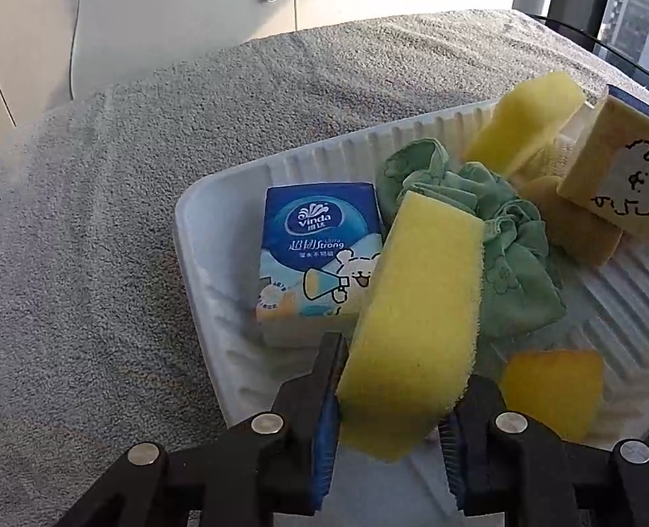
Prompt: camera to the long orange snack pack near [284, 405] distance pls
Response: No long orange snack pack visible

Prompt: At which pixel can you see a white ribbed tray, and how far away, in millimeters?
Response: [643, 301], 167 millimeters

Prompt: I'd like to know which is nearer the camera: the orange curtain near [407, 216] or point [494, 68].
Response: No orange curtain visible

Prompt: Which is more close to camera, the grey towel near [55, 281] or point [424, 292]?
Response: Point [424, 292]

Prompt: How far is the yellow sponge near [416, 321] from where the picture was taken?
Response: Roughly 88 millimeters

